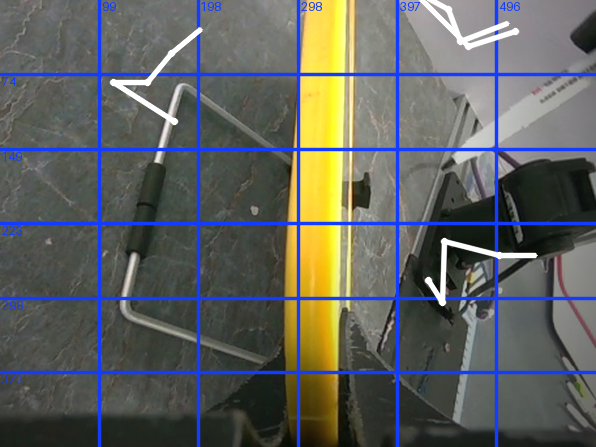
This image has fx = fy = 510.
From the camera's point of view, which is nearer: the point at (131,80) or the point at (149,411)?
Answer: point at (149,411)
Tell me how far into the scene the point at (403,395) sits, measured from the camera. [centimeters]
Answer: 8.4
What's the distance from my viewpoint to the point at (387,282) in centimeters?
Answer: 44.0
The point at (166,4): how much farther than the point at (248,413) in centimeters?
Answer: 26.5
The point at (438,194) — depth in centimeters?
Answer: 57.8
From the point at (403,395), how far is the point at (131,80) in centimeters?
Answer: 26.6
